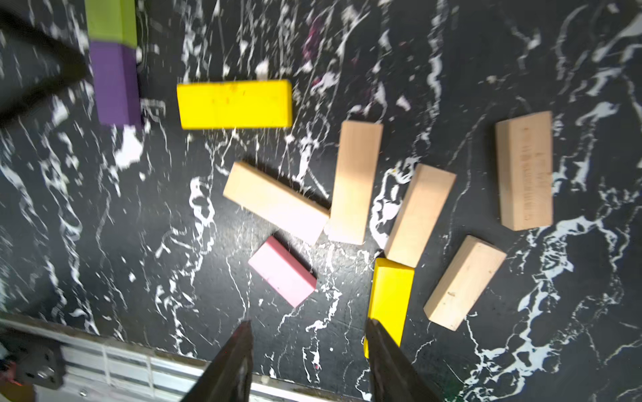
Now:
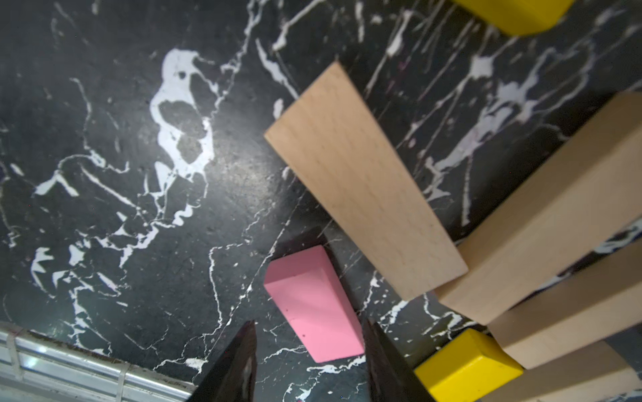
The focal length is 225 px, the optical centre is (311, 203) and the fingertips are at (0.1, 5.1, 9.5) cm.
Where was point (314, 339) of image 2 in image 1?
[287, 292]
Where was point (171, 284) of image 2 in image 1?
[214, 287]
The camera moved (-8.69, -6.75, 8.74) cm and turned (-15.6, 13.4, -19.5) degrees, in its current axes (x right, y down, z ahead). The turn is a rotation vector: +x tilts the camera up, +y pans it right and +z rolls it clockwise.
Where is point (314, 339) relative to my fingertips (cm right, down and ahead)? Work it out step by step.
Same point in image 1: (287, 292)
Lens distortion: small
Corrected for the turn = (287, 292) rotated by (15.6, -13.4, 19.5) degrees = (216, 209)
Disparity in y = 209 - 339 = -130 px
Pixels from centre = 209 - 203 = 6 px
Depth = (focal length · move down - pixels from centre · move ahead) / disparity = (225 · (-6.75) - 6 · 8.74) / (-130) = (-1518.75 - 52.44) / (-130) = -1571.19 / (-130) = 12.1 cm
Right of the camera ≈ 0.1 cm
Down from the camera ≈ 6.8 cm
Offset = (right, down, depth) - fingertips = (0.1, 6.8, 12.1) - (0.1, 5.1, 9.5) = (0.0, 1.7, 2.6) cm
Would closing now pinch that exact spot? no
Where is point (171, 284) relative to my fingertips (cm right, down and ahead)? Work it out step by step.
Same point in image 1: (214, 287)
Lens distortion: small
Corrected for the turn = (214, 287) rotated by (15.6, -13.4, 19.5) degrees = (135, 181)
Disparity in y = 181 - 284 = -103 px
Pixels from centre = 181 - 203 = -22 px
Depth = (focal length · move down - pixels from centre · move ahead) / disparity = (225 · (-6.75) - (-22) · 8.74) / (-103) = (-1518.75 - (-192.28)) / (-103) = -1326.47 / (-103) = 12.9 cm
Right of the camera ≈ -8.1 cm
Down from the camera ≈ 4.3 cm
Offset = (right, down, depth) - fingertips = (-8.1, 4.3, 12.9) - (0.1, 5.1, 9.5) = (-8.2, -0.8, 3.4) cm
Would closing now pinch that exact spot? no
